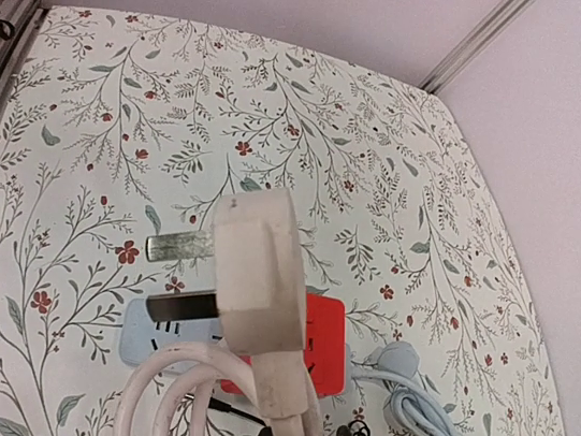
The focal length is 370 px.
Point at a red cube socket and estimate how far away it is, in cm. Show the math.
Pixel: (325, 314)
Edges: (324, 296), (324, 395)
Size in the image = 395 - 296 = 99 px
Actual size ≈ 5.9 cm
Depth = focal length * actual size / size in the image = 370 * 5.9 / 99 = 22.1 cm
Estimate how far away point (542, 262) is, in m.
0.501
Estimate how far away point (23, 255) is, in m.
0.218
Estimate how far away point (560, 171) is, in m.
0.469
